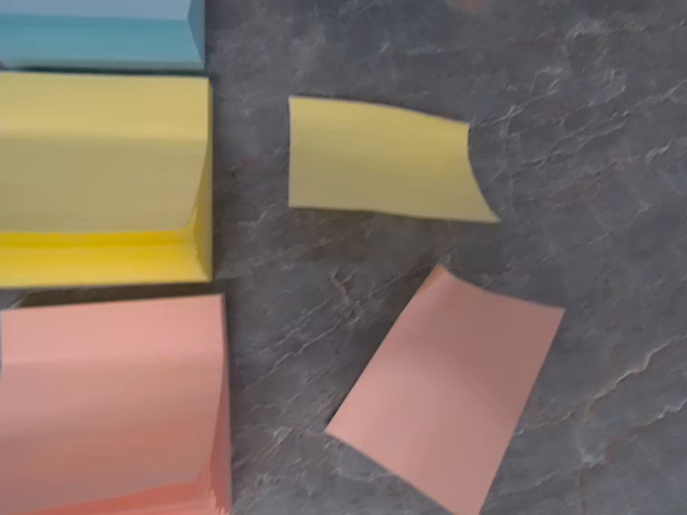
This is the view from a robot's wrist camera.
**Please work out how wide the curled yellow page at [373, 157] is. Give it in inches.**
roughly 1.7 inches

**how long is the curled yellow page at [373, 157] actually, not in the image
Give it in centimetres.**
roughly 7.6 centimetres

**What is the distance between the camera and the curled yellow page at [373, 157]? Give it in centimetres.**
roughly 23.0 centimetres

